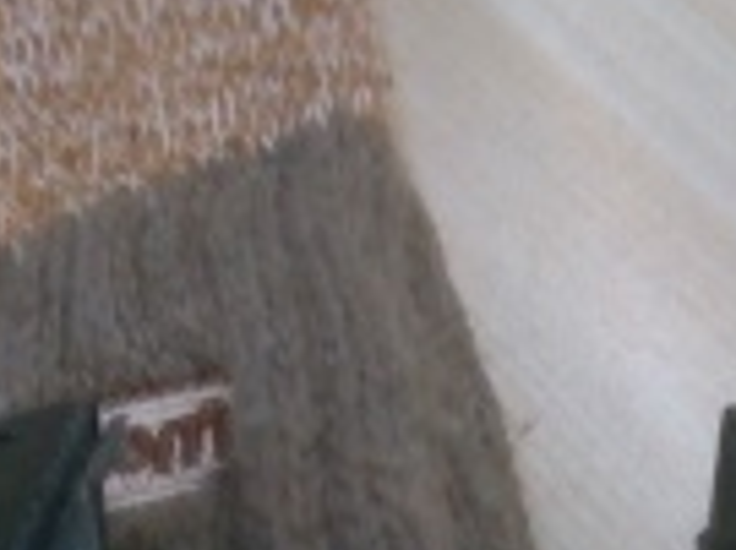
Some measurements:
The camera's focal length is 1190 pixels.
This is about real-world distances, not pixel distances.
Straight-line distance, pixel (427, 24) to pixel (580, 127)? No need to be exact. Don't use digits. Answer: twenty-eight millimetres
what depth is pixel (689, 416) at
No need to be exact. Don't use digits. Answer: one hundred forty-four millimetres
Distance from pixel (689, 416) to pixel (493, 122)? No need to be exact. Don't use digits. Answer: forty-nine millimetres
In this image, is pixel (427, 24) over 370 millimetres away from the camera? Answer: no
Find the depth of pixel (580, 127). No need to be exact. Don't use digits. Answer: one hundred sixty-four millimetres
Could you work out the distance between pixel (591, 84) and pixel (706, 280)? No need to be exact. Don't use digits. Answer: thirty-three millimetres
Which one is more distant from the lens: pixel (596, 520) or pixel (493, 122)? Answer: pixel (493, 122)
